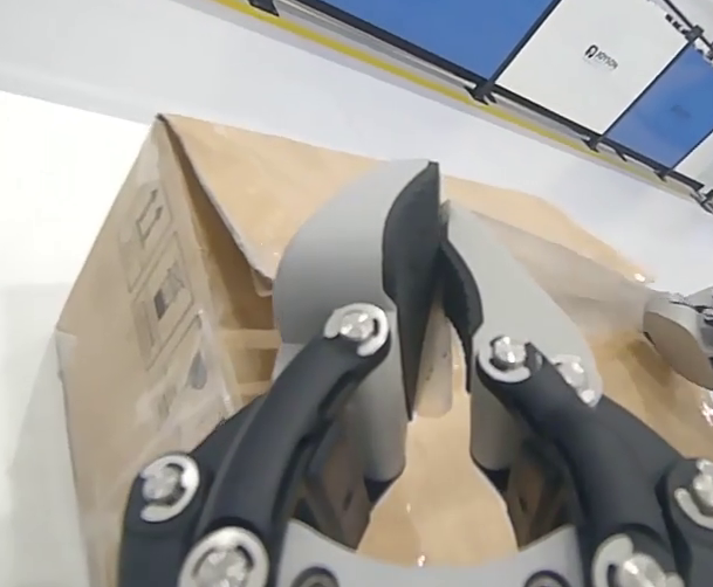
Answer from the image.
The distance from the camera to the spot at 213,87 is 172.1 cm.
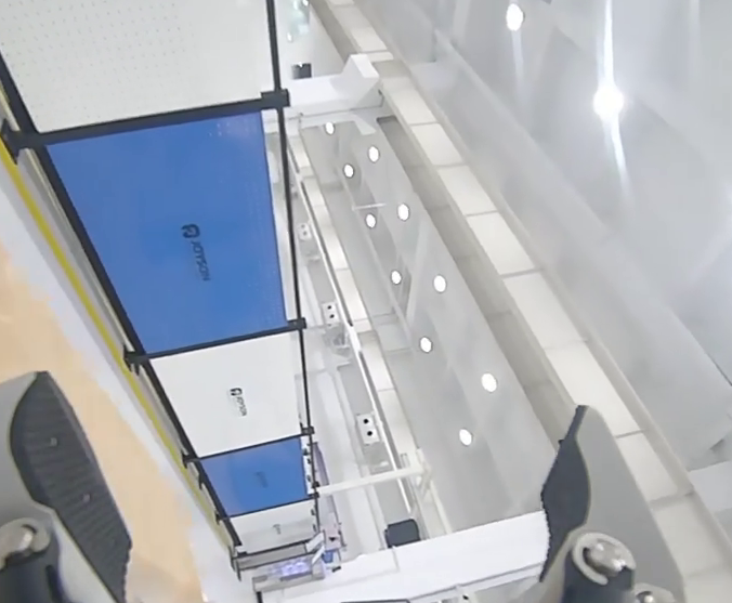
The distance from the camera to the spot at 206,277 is 285.6 cm.
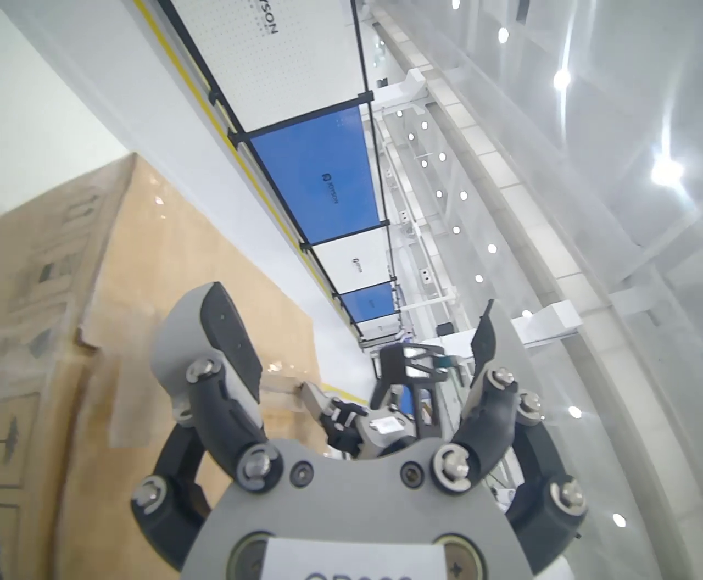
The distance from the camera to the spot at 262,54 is 160.1 cm.
